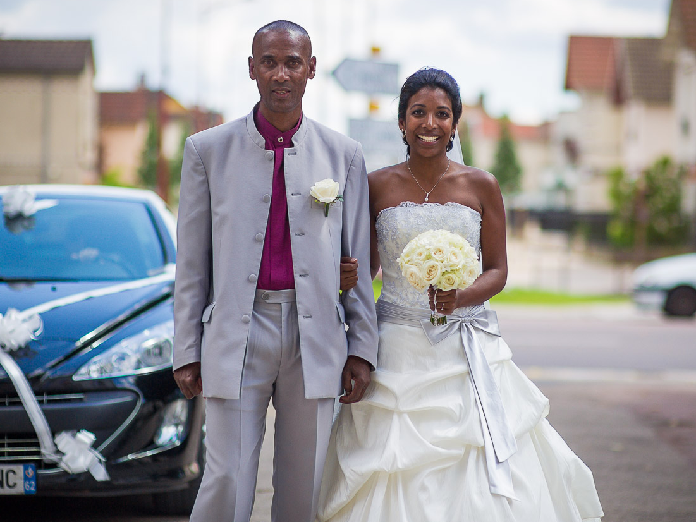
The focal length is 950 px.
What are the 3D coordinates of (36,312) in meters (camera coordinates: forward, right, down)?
(4.55, -1.48, 0.25)

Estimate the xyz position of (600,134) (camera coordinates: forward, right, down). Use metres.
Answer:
(46.59, 12.40, -6.20)

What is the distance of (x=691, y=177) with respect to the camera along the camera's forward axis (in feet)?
100

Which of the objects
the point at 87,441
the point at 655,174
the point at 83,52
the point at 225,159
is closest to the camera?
the point at 225,159

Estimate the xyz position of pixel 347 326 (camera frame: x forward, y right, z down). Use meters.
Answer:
(3.92, 0.00, 0.27)

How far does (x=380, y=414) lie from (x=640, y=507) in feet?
7.82

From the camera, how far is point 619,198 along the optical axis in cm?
3161

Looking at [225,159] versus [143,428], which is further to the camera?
[143,428]

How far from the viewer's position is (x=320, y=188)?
11.0 ft

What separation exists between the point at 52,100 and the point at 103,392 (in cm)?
3086

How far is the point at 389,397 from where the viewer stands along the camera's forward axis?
3.64 meters

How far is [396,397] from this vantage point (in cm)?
362

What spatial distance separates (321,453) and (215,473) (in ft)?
1.28

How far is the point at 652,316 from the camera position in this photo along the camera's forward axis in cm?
1825

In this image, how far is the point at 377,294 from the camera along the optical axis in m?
19.6

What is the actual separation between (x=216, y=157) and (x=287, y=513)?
1.35m

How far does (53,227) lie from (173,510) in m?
1.81

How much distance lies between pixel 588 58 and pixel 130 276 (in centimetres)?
4737

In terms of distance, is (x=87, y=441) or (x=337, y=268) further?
(x=87, y=441)

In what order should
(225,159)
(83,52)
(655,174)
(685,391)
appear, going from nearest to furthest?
1. (225,159)
2. (685,391)
3. (655,174)
4. (83,52)

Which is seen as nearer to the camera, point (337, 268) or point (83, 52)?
point (337, 268)

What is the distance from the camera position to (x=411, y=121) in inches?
147

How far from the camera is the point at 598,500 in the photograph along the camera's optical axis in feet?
12.6
